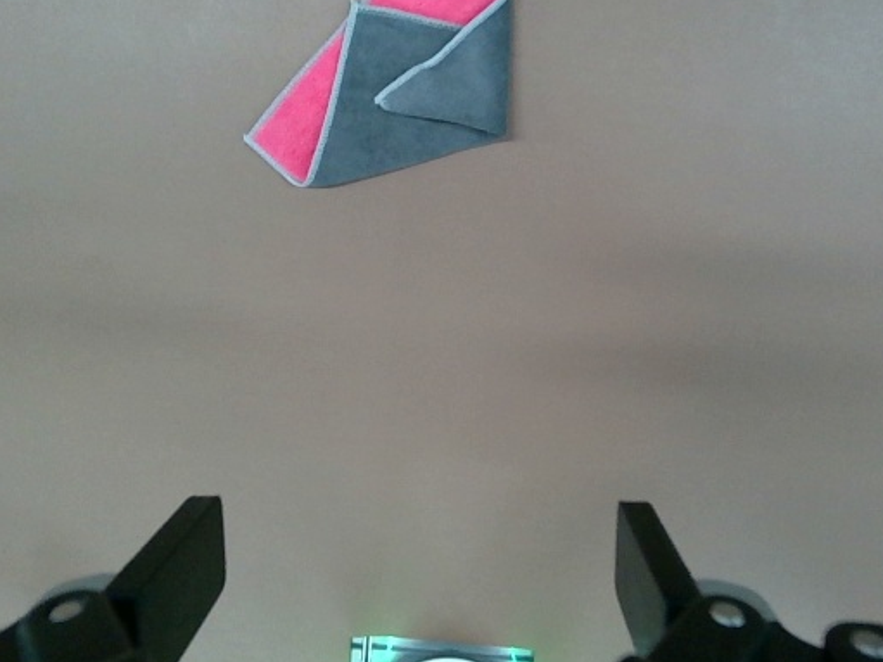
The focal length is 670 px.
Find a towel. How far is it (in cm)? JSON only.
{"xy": [406, 87], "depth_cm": 54.4}
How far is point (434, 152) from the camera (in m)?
0.567
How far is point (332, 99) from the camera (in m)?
0.555
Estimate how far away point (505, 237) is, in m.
0.588
